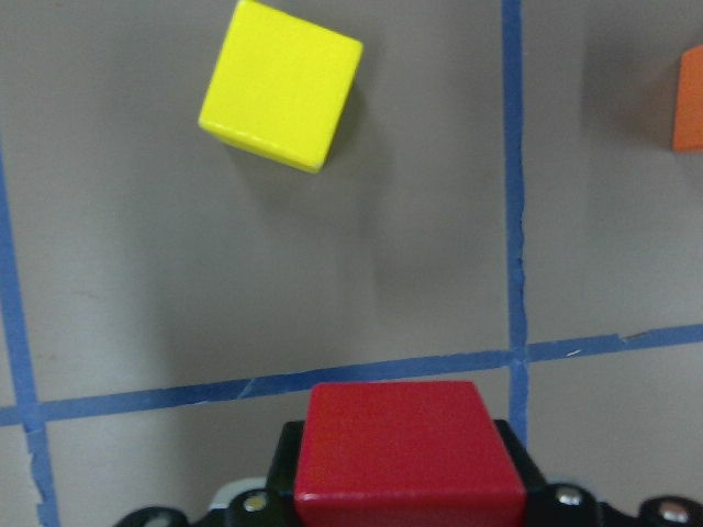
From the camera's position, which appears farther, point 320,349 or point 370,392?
point 320,349

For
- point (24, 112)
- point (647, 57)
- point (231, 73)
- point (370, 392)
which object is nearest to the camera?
point (370, 392)

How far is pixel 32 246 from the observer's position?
0.236 m

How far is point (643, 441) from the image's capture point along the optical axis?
275mm

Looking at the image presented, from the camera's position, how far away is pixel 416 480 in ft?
0.365

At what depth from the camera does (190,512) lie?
258 millimetres

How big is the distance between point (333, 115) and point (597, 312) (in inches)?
6.76

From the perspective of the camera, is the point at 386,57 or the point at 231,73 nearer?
the point at 231,73

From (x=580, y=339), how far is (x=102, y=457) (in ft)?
0.816

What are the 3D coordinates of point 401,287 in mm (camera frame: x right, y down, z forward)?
(23, 11, 254)

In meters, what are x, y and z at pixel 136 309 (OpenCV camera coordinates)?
(-0.104, 0.021, 0.244)

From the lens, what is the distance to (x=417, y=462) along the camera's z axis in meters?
0.116

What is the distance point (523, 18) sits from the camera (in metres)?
0.243

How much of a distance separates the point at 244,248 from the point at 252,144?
0.212 ft

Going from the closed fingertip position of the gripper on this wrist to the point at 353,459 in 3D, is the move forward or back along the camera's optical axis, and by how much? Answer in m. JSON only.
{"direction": "back", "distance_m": 0.043}

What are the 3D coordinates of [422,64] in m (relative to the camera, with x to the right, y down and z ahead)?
(0.032, -0.096, 0.242)

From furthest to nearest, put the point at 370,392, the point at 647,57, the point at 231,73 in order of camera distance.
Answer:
the point at 647,57
the point at 231,73
the point at 370,392

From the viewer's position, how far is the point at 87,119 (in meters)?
0.232

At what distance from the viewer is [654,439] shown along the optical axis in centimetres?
27.6

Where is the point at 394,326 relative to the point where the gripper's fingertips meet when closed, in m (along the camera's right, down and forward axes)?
(0.008, -0.027, 0.095)

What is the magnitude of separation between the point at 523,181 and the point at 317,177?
4.00 inches

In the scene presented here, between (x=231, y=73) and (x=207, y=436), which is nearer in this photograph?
(x=231, y=73)

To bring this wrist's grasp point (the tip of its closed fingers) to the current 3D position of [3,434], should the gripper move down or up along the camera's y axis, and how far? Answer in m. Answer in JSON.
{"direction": "down", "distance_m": 0.024}

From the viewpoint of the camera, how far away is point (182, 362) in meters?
0.249

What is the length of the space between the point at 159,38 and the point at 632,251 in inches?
9.92

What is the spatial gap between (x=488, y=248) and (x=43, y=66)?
0.223 meters

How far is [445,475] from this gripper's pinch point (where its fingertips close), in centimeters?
5.0
